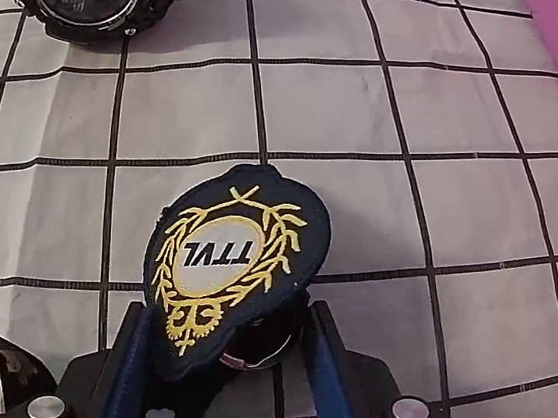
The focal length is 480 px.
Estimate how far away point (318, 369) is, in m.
0.099
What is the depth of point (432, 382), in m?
0.120
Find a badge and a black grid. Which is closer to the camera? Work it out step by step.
Badge: pixel (238, 244), depth ≈ 11.1 cm
Black grid: pixel (360, 48), depth ≈ 17.0 cm
Compare the depths: 11.1 < 17.0
Closer to the camera: badge
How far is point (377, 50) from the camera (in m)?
0.170
